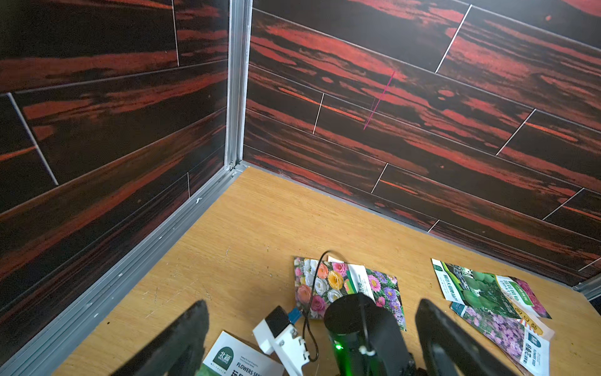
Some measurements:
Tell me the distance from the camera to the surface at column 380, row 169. Roughly 61.3cm
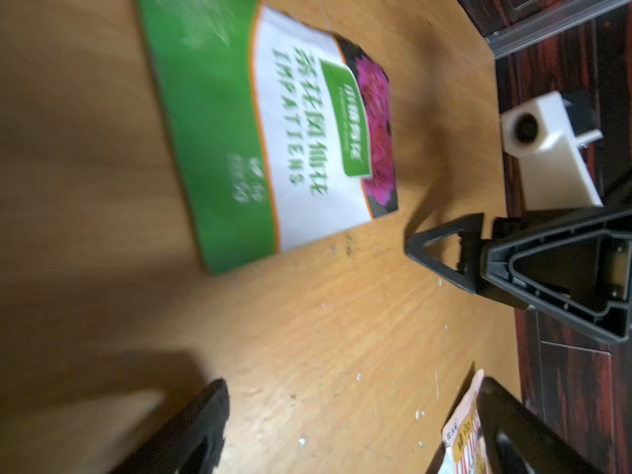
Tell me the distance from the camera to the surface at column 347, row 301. Roughly 16.0cm
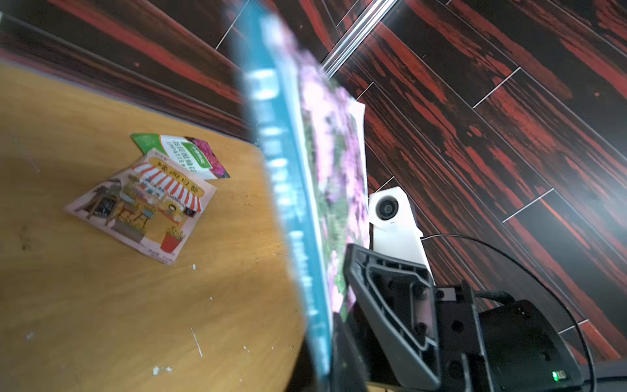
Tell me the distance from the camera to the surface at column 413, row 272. Roughly 14.5cm
